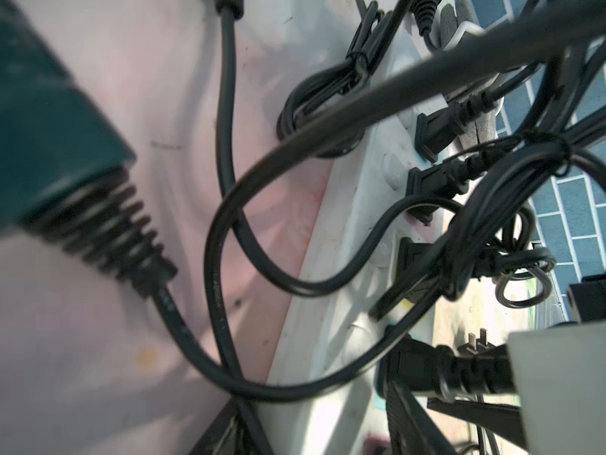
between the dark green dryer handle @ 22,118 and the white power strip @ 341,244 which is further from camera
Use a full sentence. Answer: Comparing the dark green dryer handle @ 22,118 with the white power strip @ 341,244, the object at greater depth is the white power strip.
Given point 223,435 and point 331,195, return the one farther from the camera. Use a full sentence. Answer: Looking at point 223,435 and point 331,195, the one further back is point 331,195.
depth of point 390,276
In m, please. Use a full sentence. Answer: The camera sees point 390,276 at a depth of 0.115 meters.
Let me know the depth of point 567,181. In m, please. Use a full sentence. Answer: From the lens, point 567,181 is about 0.448 meters away.
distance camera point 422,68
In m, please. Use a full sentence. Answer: In camera coordinates, point 422,68 has a depth of 0.046 meters.
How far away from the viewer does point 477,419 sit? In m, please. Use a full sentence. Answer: The estimated depth of point 477,419 from the camera is 0.120 meters.
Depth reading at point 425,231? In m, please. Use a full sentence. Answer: The camera sees point 425,231 at a depth of 0.140 meters.
